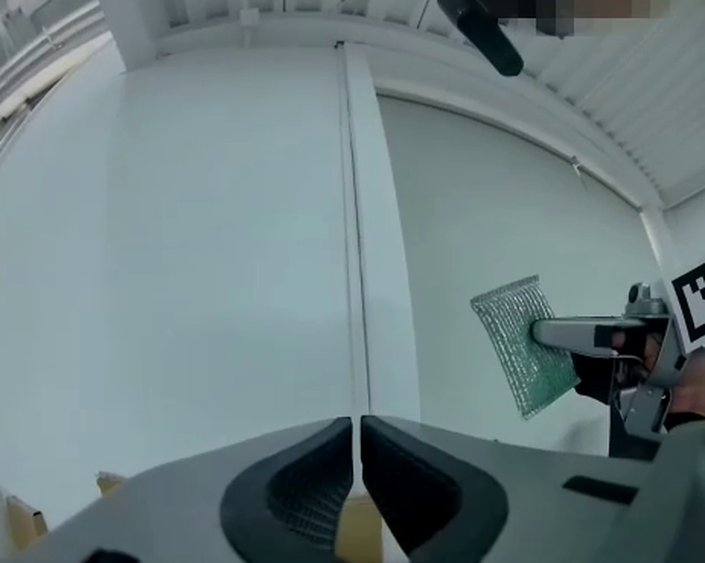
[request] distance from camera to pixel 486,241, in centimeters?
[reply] 88.3
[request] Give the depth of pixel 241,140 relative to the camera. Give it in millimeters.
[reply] 632
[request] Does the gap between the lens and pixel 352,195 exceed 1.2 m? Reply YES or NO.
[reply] NO.
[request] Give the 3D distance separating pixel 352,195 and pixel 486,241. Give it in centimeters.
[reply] 62.9
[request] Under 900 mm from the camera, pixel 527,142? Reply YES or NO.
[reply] NO.
